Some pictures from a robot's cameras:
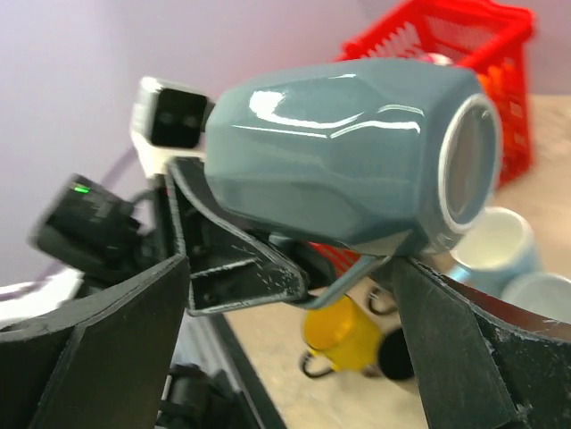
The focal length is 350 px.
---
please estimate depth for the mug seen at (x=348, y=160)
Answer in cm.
I'd say 11.0 centimetres.
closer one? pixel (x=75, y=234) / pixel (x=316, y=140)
Pixel (x=316, y=140) is closest.
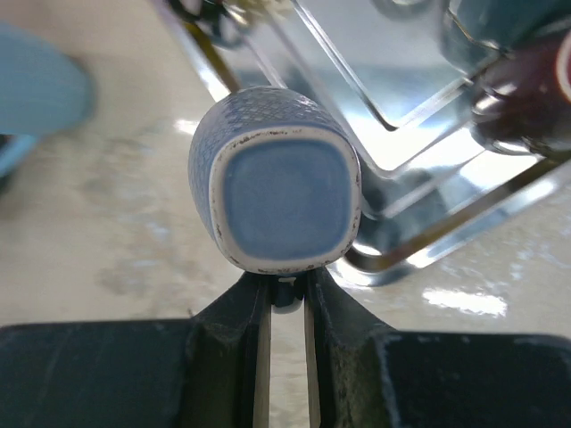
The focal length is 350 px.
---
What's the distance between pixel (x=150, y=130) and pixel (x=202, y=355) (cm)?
I'd say 29.1 centimetres.
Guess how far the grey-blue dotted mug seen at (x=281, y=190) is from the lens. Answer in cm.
9.1 centimetres or so.
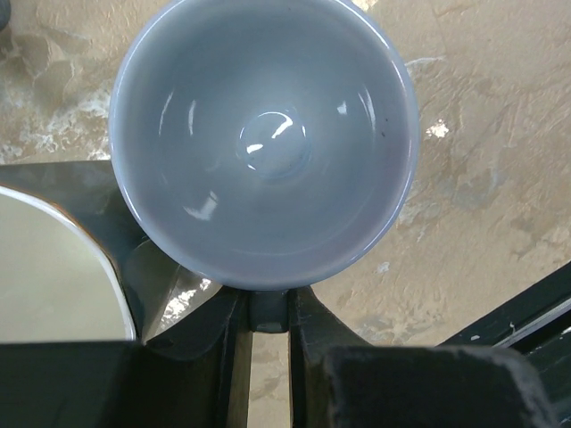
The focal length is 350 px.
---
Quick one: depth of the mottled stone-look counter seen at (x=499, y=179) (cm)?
That's 20.8 centimetres.
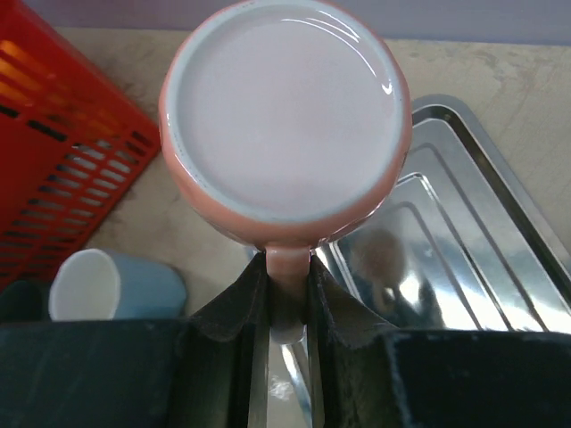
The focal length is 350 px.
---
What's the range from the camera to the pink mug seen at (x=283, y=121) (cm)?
I'd estimate 10.1 centimetres.
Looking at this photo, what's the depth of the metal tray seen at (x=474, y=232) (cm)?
31.2 centimetres.
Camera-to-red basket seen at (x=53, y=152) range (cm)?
34.7 centimetres from the camera.
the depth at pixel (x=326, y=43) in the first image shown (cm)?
Looks like 76.1 centimetres.
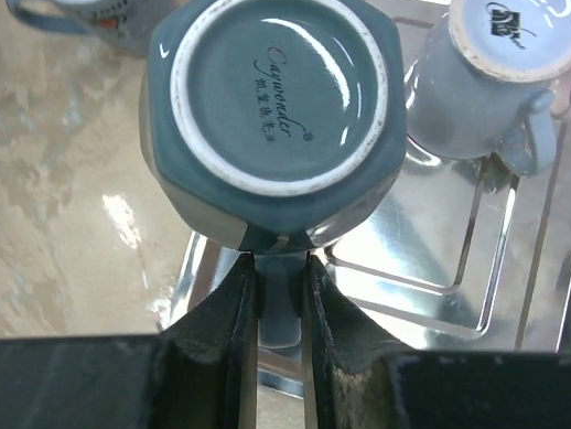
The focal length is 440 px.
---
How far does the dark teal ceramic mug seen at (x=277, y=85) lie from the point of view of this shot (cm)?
That's 9.7 centimetres.
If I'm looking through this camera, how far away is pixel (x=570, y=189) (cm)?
27.7 centimetres.
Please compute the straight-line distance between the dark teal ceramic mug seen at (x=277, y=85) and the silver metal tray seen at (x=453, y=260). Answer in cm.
That's roughly 21.9 centimetres.
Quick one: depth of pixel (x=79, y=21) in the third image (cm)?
Somewhere near 17.5 centimetres.
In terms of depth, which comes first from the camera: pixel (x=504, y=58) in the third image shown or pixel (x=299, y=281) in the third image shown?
Pixel (x=299, y=281) in the third image shown, by the look of it.
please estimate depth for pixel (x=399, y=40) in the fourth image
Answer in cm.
Somewhere near 37.9 centimetres.
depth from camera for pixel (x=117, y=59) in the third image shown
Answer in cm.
I'd say 18.0 centimetres.
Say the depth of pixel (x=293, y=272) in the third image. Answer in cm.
Around 10.9 centimetres.
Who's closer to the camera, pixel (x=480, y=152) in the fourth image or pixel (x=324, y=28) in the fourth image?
Pixel (x=324, y=28) in the fourth image is the nearer one.
